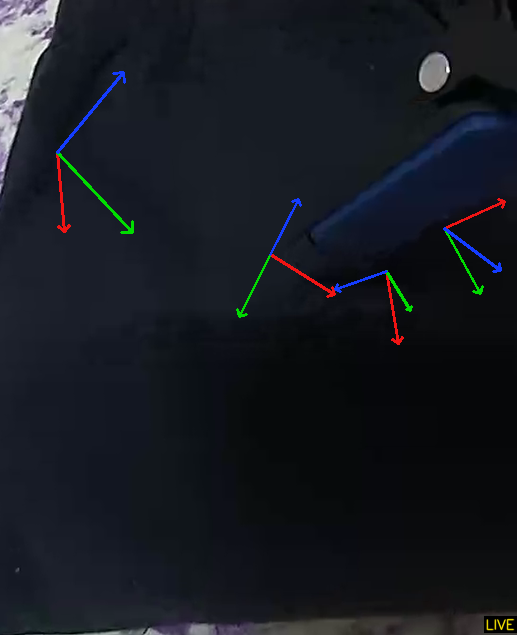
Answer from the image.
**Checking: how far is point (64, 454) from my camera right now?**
12.9cm

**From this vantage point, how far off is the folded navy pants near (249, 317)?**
13.7cm

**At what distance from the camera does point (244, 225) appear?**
14.9cm

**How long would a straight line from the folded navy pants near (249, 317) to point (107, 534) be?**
6.0cm

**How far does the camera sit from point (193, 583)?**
11.6cm

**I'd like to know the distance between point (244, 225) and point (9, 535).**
9.8cm

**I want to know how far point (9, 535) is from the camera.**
12.3cm

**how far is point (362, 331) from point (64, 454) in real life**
7.6cm

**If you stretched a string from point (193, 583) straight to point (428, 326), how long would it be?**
8.0cm

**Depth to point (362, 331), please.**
13.2cm

